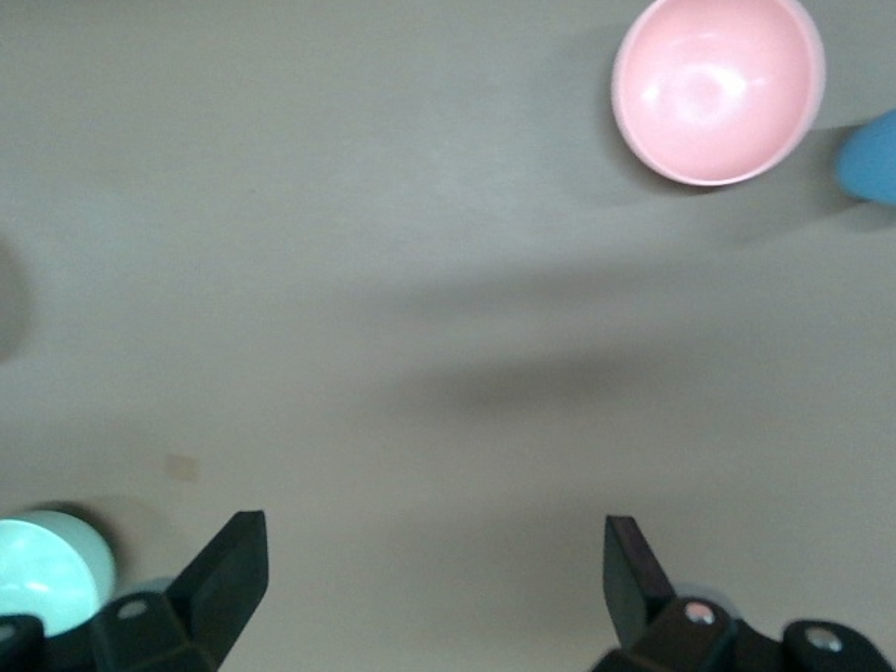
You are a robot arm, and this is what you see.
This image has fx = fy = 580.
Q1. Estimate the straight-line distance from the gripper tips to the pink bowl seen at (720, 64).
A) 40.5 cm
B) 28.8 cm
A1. A) 40.5 cm

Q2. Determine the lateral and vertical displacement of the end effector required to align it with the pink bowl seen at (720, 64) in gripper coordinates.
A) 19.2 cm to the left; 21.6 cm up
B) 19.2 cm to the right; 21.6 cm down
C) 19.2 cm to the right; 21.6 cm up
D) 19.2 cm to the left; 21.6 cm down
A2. C) 19.2 cm to the right; 21.6 cm up

